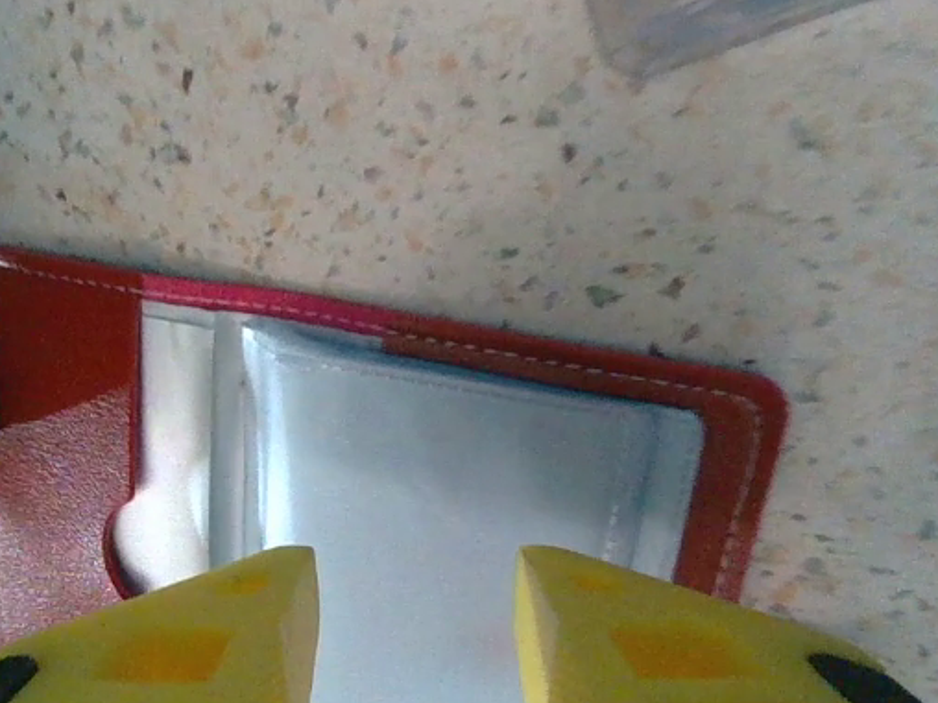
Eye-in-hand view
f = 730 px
Operator: In 3D, how far are the fingertips from the card holder @ [493, 440]? In mm, please.
Robot: 27mm.
